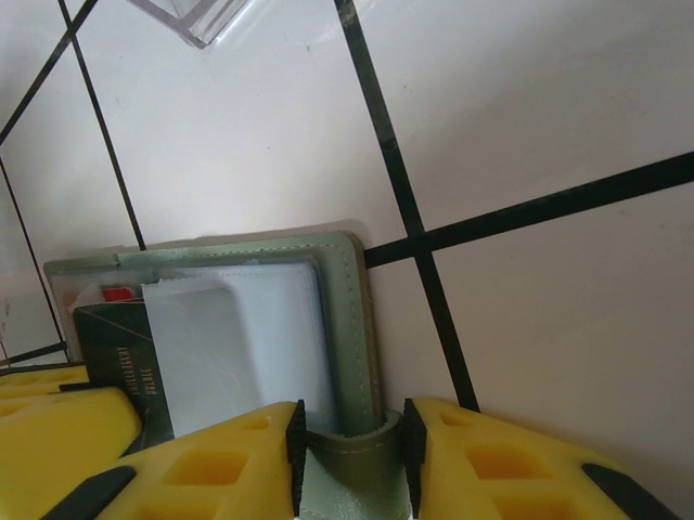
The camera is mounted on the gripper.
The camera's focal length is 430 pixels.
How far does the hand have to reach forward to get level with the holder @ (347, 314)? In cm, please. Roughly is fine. 1
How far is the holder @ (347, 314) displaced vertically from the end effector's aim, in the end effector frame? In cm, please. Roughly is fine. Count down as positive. -2
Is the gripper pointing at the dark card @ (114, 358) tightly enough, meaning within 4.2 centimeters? no
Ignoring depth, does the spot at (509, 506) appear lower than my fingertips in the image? yes
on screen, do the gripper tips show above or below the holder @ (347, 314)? below
